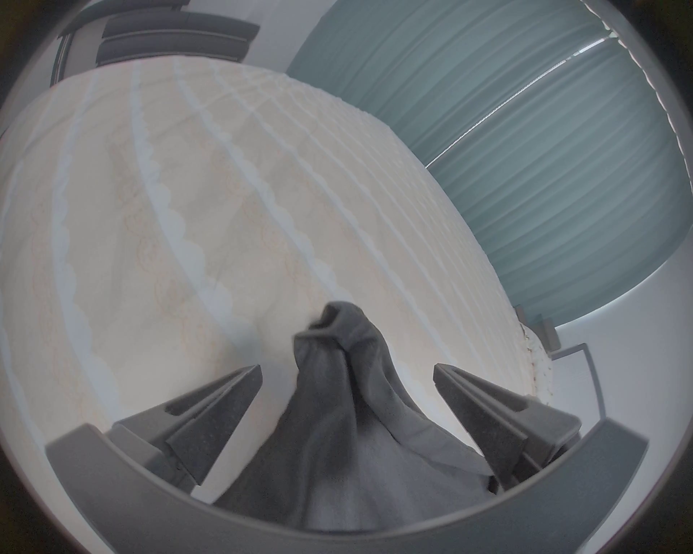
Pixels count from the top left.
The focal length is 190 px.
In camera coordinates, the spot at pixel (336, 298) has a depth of 14.2cm.
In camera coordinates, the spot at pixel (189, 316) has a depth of 7.8cm.
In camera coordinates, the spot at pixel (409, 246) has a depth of 26.2cm.
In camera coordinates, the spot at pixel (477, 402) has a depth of 5.0cm.
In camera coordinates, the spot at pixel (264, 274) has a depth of 11.5cm.
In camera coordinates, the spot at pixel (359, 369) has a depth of 12.5cm.
